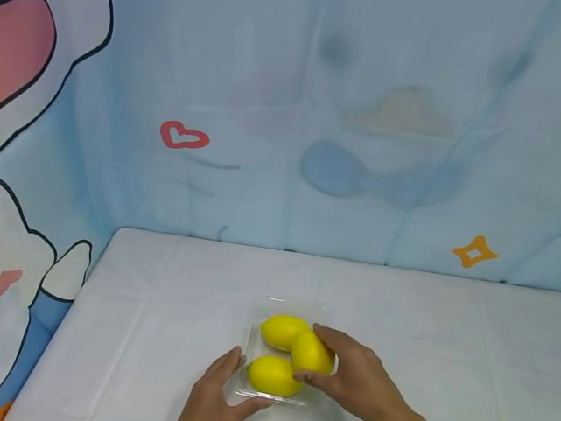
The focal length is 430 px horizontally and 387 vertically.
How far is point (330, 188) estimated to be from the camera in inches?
26.10

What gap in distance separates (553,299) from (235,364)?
0.58 metres

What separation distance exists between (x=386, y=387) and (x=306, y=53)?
42.8 centimetres

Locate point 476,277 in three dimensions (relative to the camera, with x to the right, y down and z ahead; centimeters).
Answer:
(34.1, 13.2, 79.7)

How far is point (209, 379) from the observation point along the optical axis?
1.695ft

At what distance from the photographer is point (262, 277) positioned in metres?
0.76

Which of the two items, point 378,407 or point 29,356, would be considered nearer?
point 378,407

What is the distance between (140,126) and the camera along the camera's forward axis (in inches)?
24.03

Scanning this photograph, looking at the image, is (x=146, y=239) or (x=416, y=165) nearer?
(x=416, y=165)

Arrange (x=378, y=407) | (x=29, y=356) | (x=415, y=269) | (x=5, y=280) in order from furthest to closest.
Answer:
1. (x=415, y=269)
2. (x=29, y=356)
3. (x=5, y=280)
4. (x=378, y=407)

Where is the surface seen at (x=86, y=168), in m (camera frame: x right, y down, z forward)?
(-0.302, -0.073, 0.646)

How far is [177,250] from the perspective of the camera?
79.4 centimetres

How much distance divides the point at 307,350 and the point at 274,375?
6.3 centimetres

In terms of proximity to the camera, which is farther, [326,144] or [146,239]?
[146,239]

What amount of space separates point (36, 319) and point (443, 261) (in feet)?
2.20

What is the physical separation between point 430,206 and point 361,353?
0.925 feet

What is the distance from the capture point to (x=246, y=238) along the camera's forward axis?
31.50 inches

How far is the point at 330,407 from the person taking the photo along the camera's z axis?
1.921 ft

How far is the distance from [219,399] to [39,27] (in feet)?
1.70

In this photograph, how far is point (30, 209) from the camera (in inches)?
20.23

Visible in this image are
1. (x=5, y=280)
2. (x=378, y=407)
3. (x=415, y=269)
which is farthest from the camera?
(x=415, y=269)

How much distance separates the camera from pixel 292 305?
0.69 metres

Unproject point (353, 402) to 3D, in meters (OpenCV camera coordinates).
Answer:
(0.080, 0.235, 0.470)
